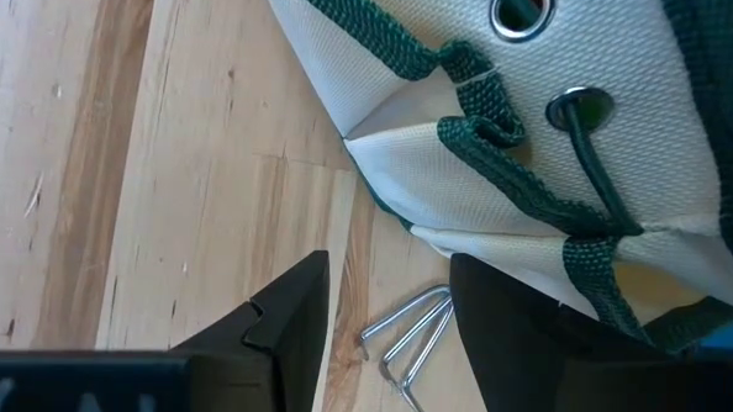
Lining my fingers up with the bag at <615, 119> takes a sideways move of 39 millimeters to the right.
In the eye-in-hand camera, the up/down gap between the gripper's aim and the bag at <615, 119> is 45 millimeters up.
